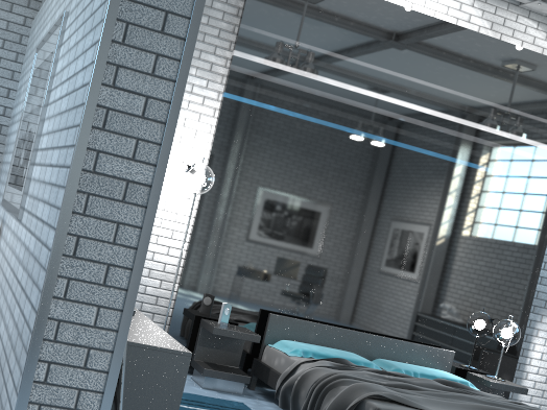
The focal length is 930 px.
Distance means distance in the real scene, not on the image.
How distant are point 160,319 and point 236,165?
145cm

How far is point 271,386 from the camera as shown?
7.25m

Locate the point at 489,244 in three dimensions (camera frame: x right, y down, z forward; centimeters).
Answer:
(199, 37, 859)

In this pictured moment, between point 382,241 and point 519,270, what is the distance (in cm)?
145

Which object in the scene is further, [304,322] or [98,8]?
[304,322]

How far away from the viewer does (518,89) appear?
8613mm

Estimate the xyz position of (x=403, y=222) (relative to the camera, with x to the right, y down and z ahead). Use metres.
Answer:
(1.16, 0.16, 8.29)

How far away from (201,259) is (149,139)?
464cm

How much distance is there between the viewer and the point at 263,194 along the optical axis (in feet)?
25.7

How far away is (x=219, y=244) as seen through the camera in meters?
7.73

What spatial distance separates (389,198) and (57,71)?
4.47 meters

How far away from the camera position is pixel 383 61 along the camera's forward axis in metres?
8.15

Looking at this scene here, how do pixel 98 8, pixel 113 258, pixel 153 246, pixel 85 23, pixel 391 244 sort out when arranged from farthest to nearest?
pixel 391 244, pixel 153 246, pixel 85 23, pixel 98 8, pixel 113 258

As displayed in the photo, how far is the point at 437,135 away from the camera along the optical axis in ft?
27.4

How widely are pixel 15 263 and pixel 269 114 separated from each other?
392cm

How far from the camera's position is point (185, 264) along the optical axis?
7.64m

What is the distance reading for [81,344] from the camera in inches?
121

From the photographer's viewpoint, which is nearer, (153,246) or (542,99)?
(153,246)

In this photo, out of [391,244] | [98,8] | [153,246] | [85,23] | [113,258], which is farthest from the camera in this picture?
[391,244]

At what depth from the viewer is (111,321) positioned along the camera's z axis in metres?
3.09

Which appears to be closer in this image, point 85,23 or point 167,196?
point 85,23

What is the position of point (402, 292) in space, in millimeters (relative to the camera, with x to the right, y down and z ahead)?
(1158, 791, 8321)

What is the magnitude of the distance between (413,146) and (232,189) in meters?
1.72
